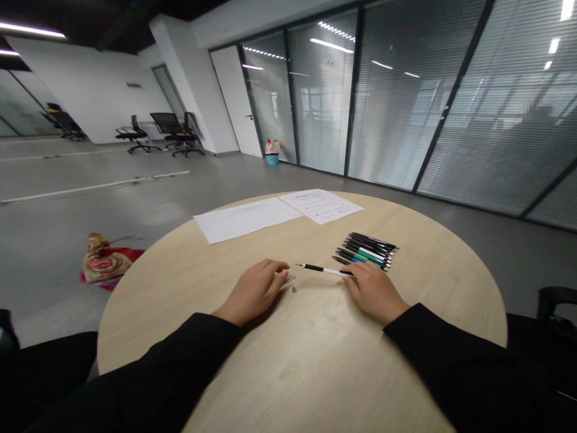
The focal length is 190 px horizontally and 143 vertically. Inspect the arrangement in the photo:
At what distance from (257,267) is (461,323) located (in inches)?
15.36

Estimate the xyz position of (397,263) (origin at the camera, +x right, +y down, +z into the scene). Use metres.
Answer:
(0.264, 0.154, 0.422)

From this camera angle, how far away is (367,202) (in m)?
0.74

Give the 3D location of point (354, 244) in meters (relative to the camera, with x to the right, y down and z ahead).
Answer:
(0.183, 0.102, 0.502)

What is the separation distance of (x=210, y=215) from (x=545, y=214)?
9.916ft

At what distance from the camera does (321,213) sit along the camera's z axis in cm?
67.0

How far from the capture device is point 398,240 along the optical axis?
49.4cm

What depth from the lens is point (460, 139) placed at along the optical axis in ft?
9.79

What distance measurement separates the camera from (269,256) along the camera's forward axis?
50.0 centimetres

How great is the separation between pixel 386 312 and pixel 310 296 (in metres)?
0.15

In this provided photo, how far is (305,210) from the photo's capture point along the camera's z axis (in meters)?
0.70

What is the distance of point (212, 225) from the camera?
25.95 inches

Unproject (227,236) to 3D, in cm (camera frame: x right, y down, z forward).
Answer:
(-16.4, 7.5, 59.3)

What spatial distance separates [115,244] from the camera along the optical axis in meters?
1.25

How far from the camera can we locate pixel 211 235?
0.60 m
